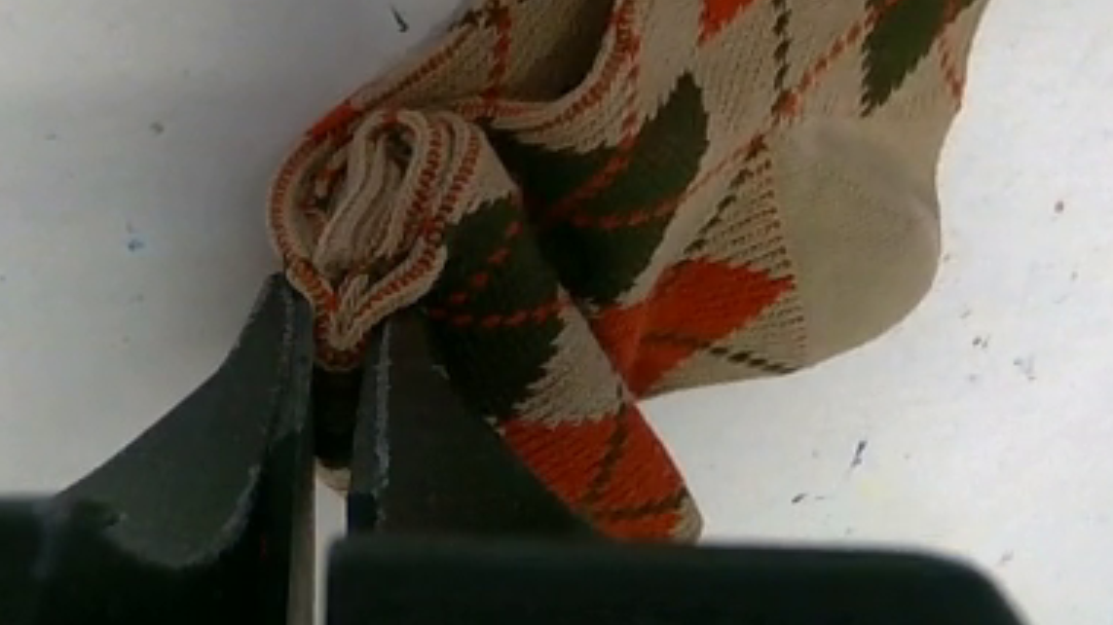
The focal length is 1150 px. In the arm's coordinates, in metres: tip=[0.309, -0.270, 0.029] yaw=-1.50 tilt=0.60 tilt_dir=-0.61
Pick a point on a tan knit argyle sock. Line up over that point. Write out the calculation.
Tan knit argyle sock: pixel (644, 179)
Going straight down, the gripper lands at: (308, 241)
Offset right in the image ≈ 0.045 m
Offset up in the image ≈ 0.009 m
Image right, in the arm's axes = (cos(yaw), sin(yaw)) = (cos(-1.50), sin(-1.50)) = (0.071, -0.997)
Image up, in the arm's axes = (-sin(yaw), cos(yaw)) = (0.997, 0.071)
Move = offset right × image right + offset up × image up = 0.045 × (0.071, -0.997) + 0.009 × (0.997, 0.071) = (0.012, -0.044) m
Goal = tip + move = (0.309, -0.270) + (0.012, -0.044) = (0.321, -0.314) m
Length of the move = √(0.012² + (-0.044)²) = 0.046 m
Lined up before the move (within 0.02 m)? 0.046 ≥ 0.02, so no
